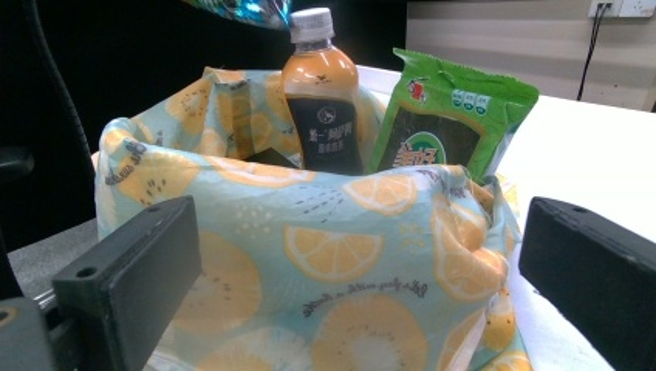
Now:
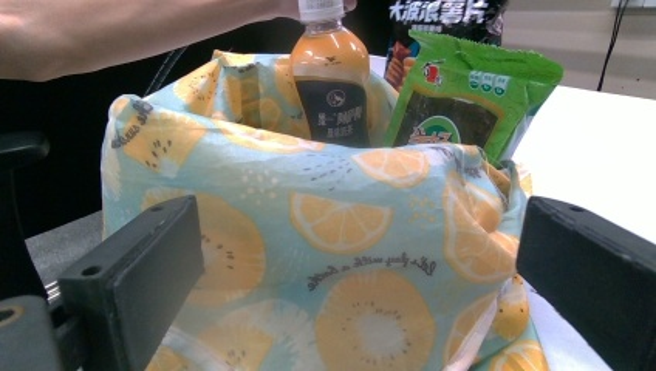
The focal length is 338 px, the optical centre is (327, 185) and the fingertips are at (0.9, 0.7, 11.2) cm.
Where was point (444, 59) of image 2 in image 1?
[428, 77]
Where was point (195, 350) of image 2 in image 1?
out of view
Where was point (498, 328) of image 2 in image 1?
[487, 340]
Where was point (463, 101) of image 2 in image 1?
[447, 118]
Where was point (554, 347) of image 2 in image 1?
[540, 356]
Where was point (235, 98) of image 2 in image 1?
[227, 114]
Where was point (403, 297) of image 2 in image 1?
[396, 319]
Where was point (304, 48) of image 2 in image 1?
[294, 66]
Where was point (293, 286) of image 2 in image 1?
[289, 314]
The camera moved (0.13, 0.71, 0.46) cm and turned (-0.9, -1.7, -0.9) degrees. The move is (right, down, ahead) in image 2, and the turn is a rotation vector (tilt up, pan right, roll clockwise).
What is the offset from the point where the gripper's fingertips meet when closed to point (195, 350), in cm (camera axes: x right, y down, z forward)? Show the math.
Same point in image 1: out of view, so can't triangulate
Depth by eye ≈ 11.1 cm
Right of the camera = (x - centre x) · depth / focal length = (195 - 327) · 11.1 / 338 = -4.3 cm
Down from the camera = (y - centre y) · depth / focal length = (350 - 185) · 11.1 / 338 = 5.4 cm
From the fingertips = (right, down, depth) - fingertips = (-4.3, 5.4, 11.1) - (0.9, 0.7, 11.2) = (-5.2, 4.7, -0.1) cm
Between the fingers? no
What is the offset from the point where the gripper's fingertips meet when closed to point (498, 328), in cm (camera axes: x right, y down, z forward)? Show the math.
Same point in image 1: (487, 340)
Lens distortion: small, but the shift is too small to rely on once the turn is undone
Depth by eye ≈ 15.6 cm
Right of the camera = (x - centre x) · depth / focal length = (498 - 327) · 15.6 / 338 = 7.9 cm
Down from the camera = (y - centre y) · depth / focal length = (328 - 185) · 15.6 / 338 = 6.6 cm
From the fingertips = (right, down, depth) - fingertips = (7.9, 6.6, 15.6) - (0.9, 0.7, 11.2) = (7.0, 5.9, 4.4) cm
Between the fingers? no
